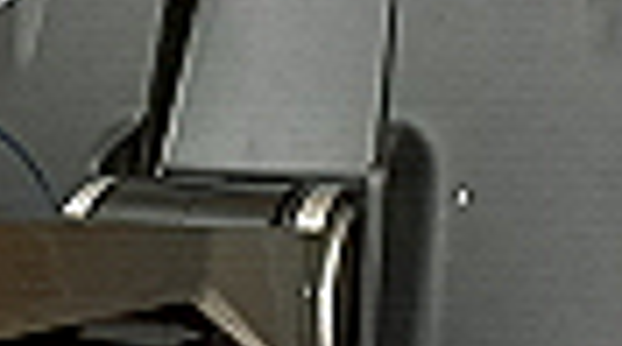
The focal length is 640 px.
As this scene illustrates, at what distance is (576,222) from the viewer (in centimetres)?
38.7

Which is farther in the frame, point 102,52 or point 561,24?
point 102,52

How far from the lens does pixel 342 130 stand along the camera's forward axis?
1.526 ft

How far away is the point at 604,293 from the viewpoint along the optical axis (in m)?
0.375

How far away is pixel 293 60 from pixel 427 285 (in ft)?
0.688

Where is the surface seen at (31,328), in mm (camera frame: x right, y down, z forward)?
(-79, 44, 184)

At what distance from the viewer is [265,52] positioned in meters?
0.513

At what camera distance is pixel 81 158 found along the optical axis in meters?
0.507

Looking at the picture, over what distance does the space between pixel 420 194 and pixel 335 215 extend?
89 mm

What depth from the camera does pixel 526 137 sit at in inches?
15.95

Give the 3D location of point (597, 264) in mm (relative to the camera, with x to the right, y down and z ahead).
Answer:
(171, 55, 379)

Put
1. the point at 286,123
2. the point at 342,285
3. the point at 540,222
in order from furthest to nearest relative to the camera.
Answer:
the point at 286,123, the point at 540,222, the point at 342,285

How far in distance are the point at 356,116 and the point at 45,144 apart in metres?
0.255

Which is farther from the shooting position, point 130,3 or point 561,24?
point 130,3

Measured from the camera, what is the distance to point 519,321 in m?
0.383

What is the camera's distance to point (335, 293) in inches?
13.11

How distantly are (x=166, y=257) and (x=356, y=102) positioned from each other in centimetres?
26.4

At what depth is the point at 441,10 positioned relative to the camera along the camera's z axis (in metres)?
0.439

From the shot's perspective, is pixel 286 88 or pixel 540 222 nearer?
pixel 540 222

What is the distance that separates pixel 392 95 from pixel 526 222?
0.121 metres

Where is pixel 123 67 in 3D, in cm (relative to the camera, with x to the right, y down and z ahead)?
(-15.0, -8.5, 51.4)

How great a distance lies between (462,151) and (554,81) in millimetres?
74

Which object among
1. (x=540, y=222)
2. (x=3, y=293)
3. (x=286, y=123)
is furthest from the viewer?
(x=286, y=123)
